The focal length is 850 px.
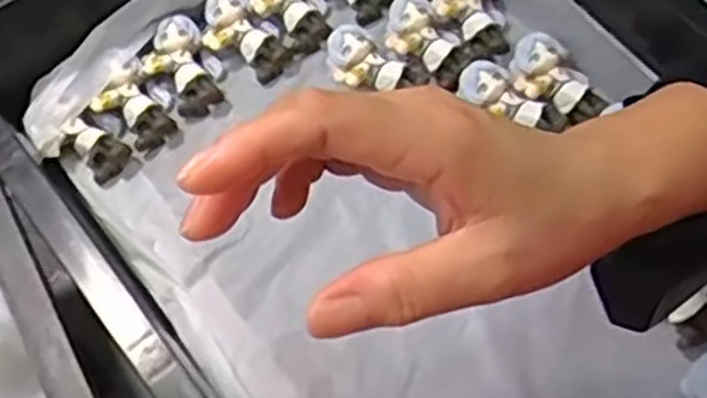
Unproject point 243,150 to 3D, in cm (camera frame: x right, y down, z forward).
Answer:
(-3.1, -1.4, 23.9)

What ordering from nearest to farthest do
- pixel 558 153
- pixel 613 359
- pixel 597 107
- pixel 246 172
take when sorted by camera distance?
pixel 246 172
pixel 558 153
pixel 613 359
pixel 597 107

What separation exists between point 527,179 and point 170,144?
0.278 m

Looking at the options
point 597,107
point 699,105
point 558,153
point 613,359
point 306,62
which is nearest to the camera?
point 558,153

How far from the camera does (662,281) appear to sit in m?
0.325

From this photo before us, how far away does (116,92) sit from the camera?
47.6cm

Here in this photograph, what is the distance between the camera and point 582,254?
0.873 feet

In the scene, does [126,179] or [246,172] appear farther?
[126,179]

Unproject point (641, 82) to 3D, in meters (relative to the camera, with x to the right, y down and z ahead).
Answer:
(0.147, -0.059, 0.430)

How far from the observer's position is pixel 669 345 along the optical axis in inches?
15.83

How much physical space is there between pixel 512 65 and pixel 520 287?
0.783 feet

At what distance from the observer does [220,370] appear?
0.420 meters

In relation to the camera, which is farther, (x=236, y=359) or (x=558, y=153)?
(x=236, y=359)

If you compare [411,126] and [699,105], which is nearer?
[411,126]

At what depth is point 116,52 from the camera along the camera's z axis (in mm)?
482

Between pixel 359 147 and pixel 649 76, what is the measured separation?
235 millimetres

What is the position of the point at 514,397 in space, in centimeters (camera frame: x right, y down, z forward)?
(7.6, 9.4, 40.2)

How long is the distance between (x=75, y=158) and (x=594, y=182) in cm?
30.7

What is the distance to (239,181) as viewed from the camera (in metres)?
0.241

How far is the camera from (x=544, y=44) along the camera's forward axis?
17.95 inches

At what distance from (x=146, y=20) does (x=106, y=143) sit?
75 millimetres

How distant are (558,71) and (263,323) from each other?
20.5 cm

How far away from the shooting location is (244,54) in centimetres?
49.6
